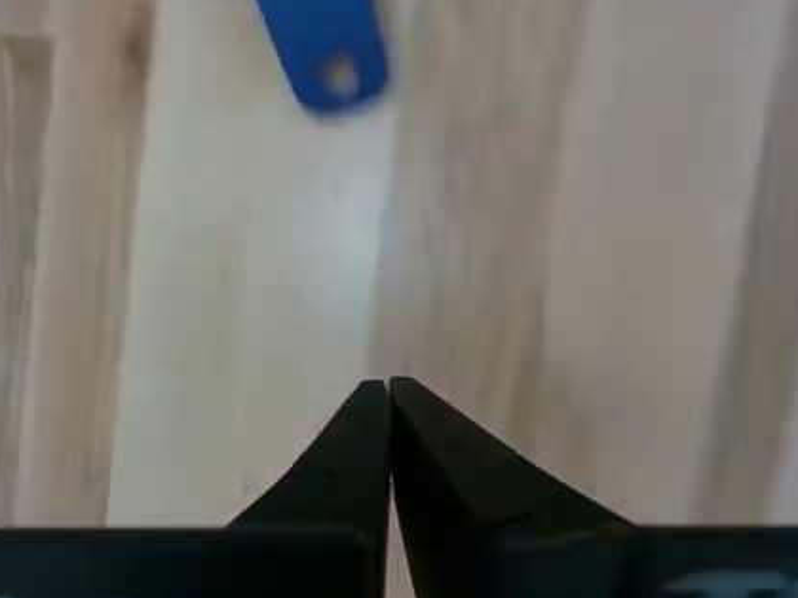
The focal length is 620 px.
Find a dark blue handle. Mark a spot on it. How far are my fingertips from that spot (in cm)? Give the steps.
Where the fingertips would meet: at (385, 407), depth ≈ 11.0 cm
Dark blue handle: at (322, 37), depth ≈ 17.0 cm
Ahead = object depth - fingertip depth = 17.0 - 11.0 = 6.0 cm
Right of the fingertips ≈ -1.2 cm
Down from the fingertips ≈ -9.2 cm
Straight-line distance = √(ahead² + right² + down²) = √(6.0² + (-1.2)² + (-9.2)²) = 11.0 cm
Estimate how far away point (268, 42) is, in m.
0.189
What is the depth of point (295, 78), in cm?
17.7
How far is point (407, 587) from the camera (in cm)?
18.3
